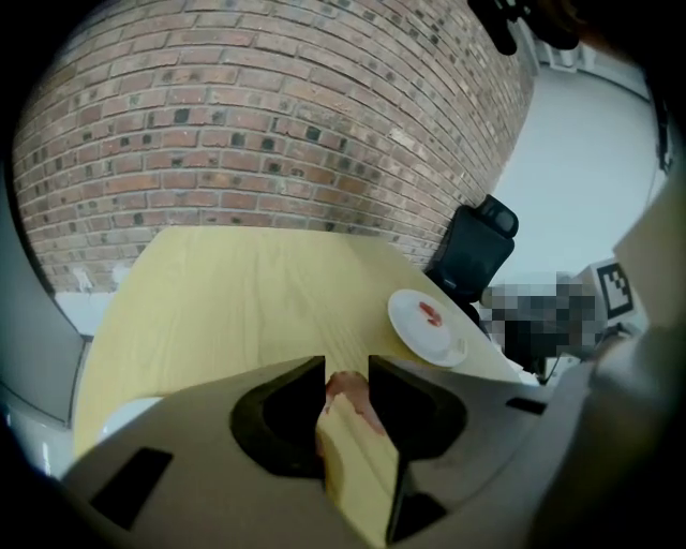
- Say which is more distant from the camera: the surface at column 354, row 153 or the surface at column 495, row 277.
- the surface at column 495, row 277
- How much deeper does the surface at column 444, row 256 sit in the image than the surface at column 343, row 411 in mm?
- roughly 814 mm
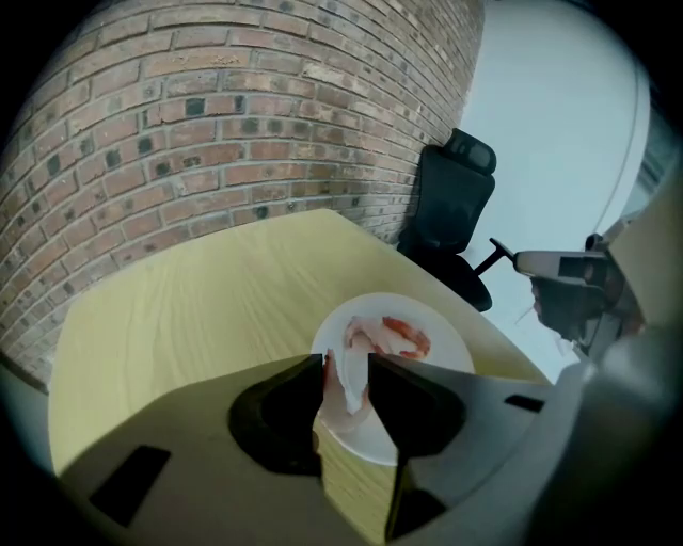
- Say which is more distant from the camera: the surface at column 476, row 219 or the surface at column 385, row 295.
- the surface at column 476, row 219
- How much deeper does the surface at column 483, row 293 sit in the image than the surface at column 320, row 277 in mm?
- roughly 502 mm
